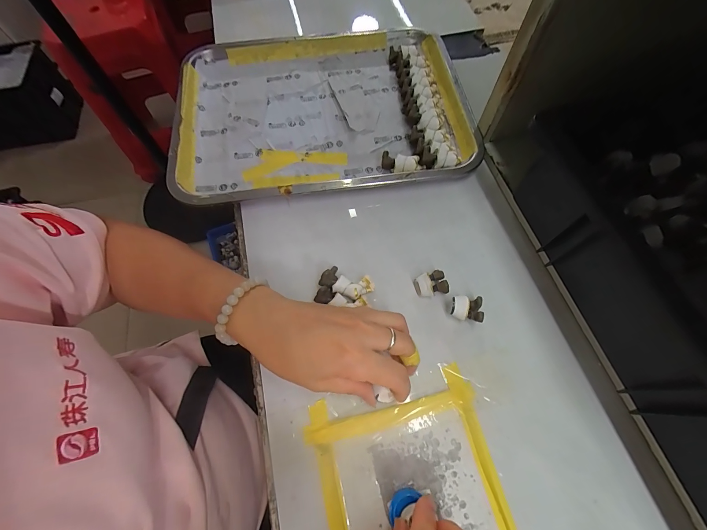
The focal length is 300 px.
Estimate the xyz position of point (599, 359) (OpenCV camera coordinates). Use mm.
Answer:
(218, 84, 270)

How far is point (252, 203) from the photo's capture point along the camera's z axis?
1.054 feet

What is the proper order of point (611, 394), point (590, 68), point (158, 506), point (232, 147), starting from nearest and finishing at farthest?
point (158, 506)
point (611, 394)
point (590, 68)
point (232, 147)

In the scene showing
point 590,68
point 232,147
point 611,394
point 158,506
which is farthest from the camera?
point 232,147

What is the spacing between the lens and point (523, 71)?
278 mm

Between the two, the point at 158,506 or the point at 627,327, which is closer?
the point at 158,506

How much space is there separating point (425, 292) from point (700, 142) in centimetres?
34.1

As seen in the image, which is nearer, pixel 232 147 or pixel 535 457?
pixel 535 457

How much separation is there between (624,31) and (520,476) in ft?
1.27

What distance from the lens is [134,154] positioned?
1163 millimetres

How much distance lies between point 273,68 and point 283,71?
0.057 ft

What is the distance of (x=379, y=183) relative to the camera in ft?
1.06

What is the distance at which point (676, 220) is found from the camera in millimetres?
289

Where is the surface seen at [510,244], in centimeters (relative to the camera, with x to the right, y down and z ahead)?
(16.2, -2.1, 31.4)

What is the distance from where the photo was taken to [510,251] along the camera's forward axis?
311mm

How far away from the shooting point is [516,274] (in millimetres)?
303

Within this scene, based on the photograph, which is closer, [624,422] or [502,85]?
[624,422]

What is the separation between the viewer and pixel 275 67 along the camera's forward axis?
413 millimetres

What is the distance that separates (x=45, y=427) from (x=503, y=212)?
394 mm

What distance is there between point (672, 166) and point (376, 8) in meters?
0.67

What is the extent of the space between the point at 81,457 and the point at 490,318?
312mm

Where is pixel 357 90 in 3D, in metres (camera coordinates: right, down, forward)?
(0.004, -0.232, 0.404)

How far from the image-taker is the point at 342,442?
245 mm
